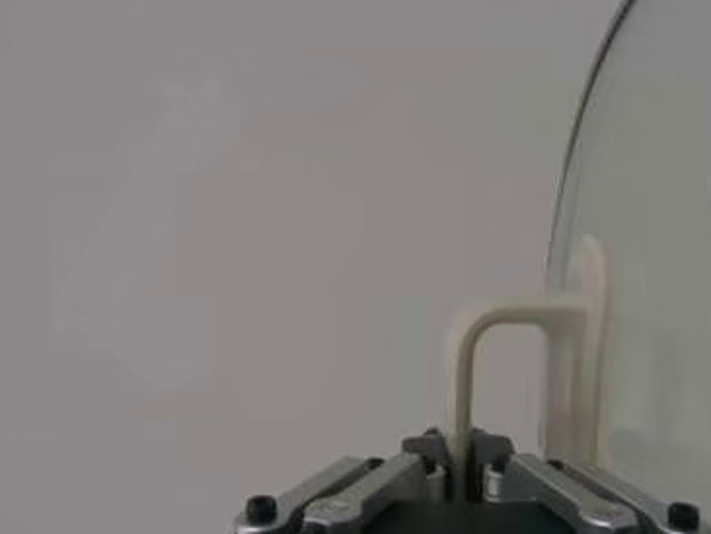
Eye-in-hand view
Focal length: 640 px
How far away from the viewer does the spot at 528,267 sit? Give it in mm. Just the number.
Answer: 522
Give me the depth of the spot at 336,6. Give it in mm. Just the number.
Answer: 498
Tell me the distance from the camera to the spot at 411,267. Give it in mm. Just the number.
Answer: 539
